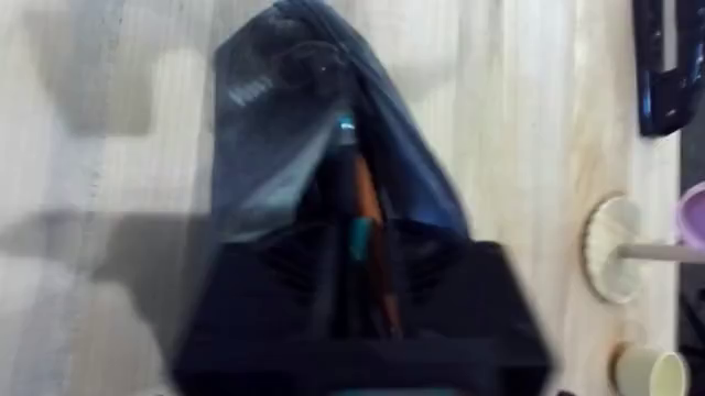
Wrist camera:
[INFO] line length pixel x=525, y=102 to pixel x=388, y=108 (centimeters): 20
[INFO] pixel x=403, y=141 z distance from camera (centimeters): 20
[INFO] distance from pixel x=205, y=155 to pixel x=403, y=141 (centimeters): 12
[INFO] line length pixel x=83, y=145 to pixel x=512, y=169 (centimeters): 30
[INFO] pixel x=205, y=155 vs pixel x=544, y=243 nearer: pixel x=205, y=155
